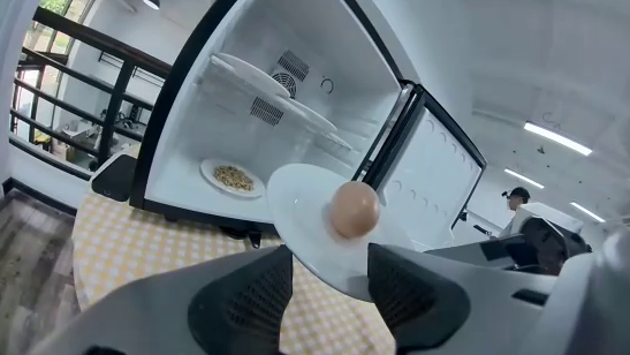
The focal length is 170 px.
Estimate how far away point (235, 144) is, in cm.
41.5
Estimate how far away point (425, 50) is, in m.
1.64
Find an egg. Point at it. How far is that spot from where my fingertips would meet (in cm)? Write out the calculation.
Where the fingertips would meet: pixel (340, 238), depth ≈ 11.0 cm
Egg: pixel (355, 208), depth ≈ 11.8 cm
Ahead = object depth - fingertip depth = 11.8 - 11.0 = 0.8 cm
Right of the fingertips ≈ 1.1 cm
Down from the fingertips ≈ -1.9 cm
Total distance = √(ahead² + right² + down²) = √(0.8² + 1.1² + (-1.9)²) = 2.3 cm
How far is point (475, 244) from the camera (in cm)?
9.9
